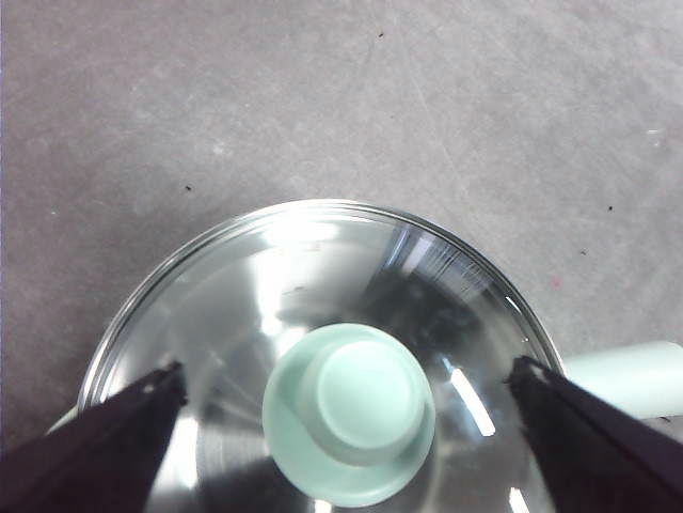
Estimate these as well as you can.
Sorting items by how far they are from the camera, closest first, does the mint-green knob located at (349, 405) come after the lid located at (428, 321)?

no

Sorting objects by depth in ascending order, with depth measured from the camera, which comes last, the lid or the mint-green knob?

the lid

